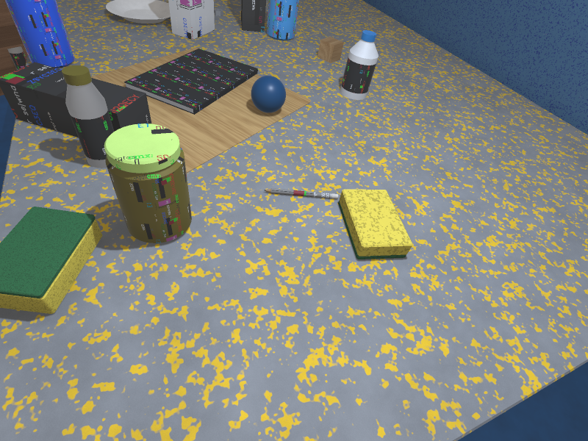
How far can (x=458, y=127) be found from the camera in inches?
29.58

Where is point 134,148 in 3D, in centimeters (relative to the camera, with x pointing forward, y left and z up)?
(34.6, 16.5, 7.4)

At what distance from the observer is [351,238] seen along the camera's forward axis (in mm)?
466

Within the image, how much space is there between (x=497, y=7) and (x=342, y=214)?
897 mm

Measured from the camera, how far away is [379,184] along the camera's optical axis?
1.869 feet

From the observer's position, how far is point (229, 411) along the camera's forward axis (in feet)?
1.004

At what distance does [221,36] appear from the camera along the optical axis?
93.8cm

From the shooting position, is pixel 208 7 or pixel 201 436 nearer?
pixel 201 436

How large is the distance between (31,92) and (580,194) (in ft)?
3.135

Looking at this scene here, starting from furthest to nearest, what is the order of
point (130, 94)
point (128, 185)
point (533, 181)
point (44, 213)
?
1. point (533, 181)
2. point (130, 94)
3. point (44, 213)
4. point (128, 185)

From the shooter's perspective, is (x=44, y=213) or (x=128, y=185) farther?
(x=44, y=213)

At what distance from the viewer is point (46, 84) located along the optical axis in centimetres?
51.5

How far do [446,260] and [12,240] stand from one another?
0.525 metres

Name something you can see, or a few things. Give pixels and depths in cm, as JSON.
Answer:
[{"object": "bottle", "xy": [360, 67], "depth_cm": 72.5}, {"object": "pen", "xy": [302, 193], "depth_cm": 51.6}, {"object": "plate", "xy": [140, 10], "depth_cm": 98.1}]

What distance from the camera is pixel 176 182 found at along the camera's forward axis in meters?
0.372

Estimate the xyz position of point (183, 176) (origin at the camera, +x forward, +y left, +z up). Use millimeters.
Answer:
(383, 126, 51)

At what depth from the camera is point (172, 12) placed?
0.865 meters

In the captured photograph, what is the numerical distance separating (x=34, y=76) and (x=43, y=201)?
22.7 cm
